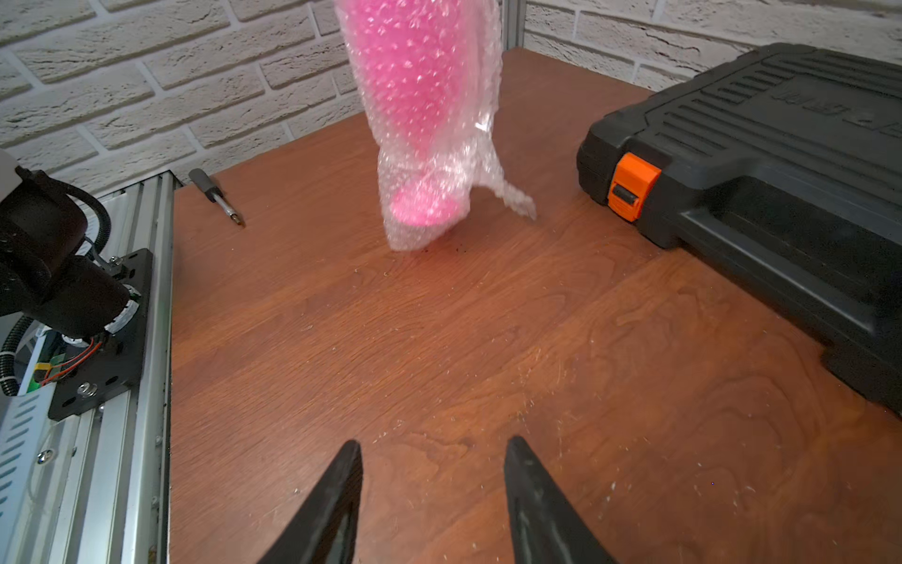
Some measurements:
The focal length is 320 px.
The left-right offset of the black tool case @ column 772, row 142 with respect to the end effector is 252 millimetres to the right.
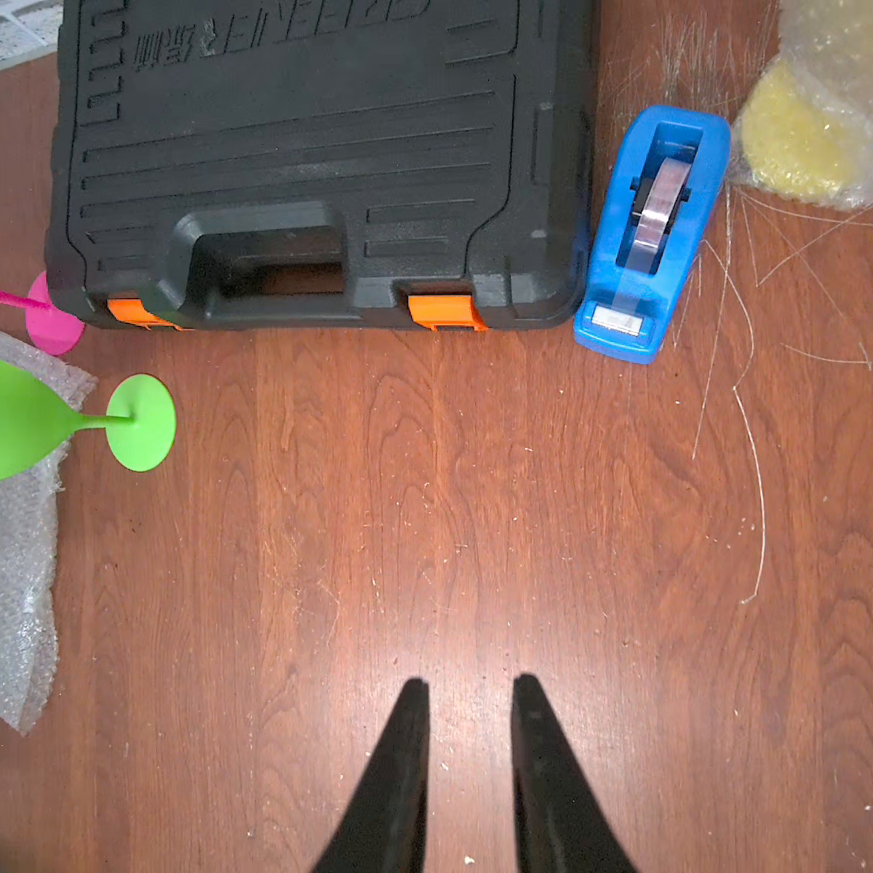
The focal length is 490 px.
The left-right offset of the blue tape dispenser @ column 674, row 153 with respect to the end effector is 103 millimetres to the right.
